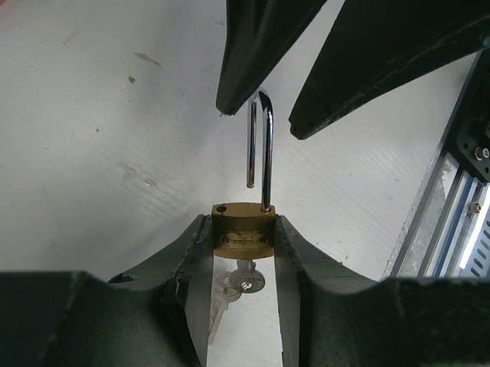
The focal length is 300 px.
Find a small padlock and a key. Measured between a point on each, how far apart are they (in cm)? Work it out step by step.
Small padlock: pixel (243, 225), depth ≈ 13.5 cm
Key: pixel (246, 279), depth ≈ 14.4 cm
Offset in the image plane ≈ 2.7 cm
Depth offset = 14.4 - 13.5 = 0.9 cm
Total distance = √(offset in the image plane² + depth offset²) = √(2.7² + 0.9²) = 2.8 cm
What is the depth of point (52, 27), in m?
0.157
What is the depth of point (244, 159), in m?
0.197
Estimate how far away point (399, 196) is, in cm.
25.3
